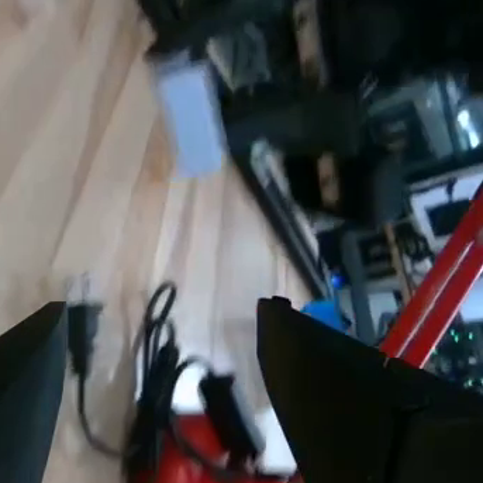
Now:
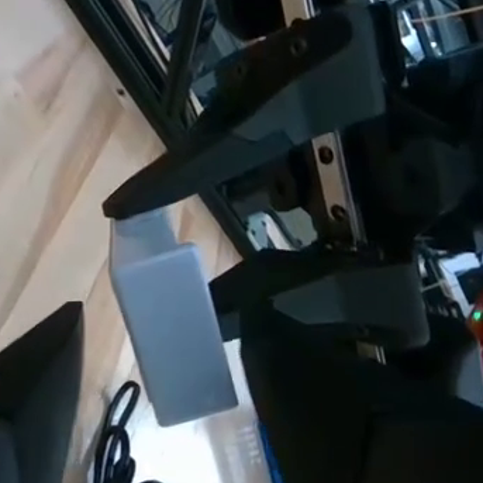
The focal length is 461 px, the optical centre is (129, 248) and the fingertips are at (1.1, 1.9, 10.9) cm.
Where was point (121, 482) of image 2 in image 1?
[169, 361]
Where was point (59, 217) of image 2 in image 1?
[100, 133]
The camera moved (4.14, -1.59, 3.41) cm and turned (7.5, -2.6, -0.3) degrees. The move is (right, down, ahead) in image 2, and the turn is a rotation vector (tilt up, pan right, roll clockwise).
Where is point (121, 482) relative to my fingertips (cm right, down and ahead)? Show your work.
In image 1: (169, 361)
Lens distortion: small
With the camera's turn undone = (169, 361) rotated by (-7.5, 2.6, 0.3) degrees = (192, 429)
Shift in x = 192 - 121 = 71 px
Pixels from centre = 192 - 129 = 63 px
Depth = (focal length · move right - pixels from centre · move ahead) / shift = (461 · 4.14 - 63 · 3.41) / 71 = (1908.54 - 214.83) / 71 = 1693.71 / 71 = 23.9 cm
Right of the camera = (x - centre x) · depth / focal length = (121 - 129) · 23.9 / 461 = -0.4 cm
Down from the camera = (y - centre y) · depth / focal length = (482 - 248) · 23.9 / 461 = 12.1 cm
From the fingertips = (right, down, depth) - fingertips = (-0.4, 12.1, 23.9) - (1.1, 1.9, 10.9) = (-1.5, 10.2, 13.0) cm
Between the fingers? no
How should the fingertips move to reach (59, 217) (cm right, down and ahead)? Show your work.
In image 1: (100, 133)
Lens distortion: small
With the camera's turn undone = (100, 133) rotated by (-7.5, 2.6, 0.3) degrees = (122, 195)
Shift in x = 122 - 59 = 63 px
Pixels from centre = 122 - 129 = -7 px
Depth = (focal length · move right - pixels from centre · move ahead) / shift = (461 · 4.14 - (-7) · 3.41) / 63 = (1908.54 - (-23.87)) / 63 = 1932.41 / 63 = 30.7 cm
Right of the camera = (x - centre x) · depth / focal length = (59 - 129) · 30.7 / 461 = -4.7 cm
Down from the camera = (y - centre y) · depth / focal length = (217 - 248) · 30.7 / 461 = -2.1 cm
From the fingertips = (right, down, depth) - fingertips = (-4.7, -2.1, 30.7) - (1.1, 1.9, 10.9) = (-5.8, -4.0, 19.8) cm
Between the fingers? no
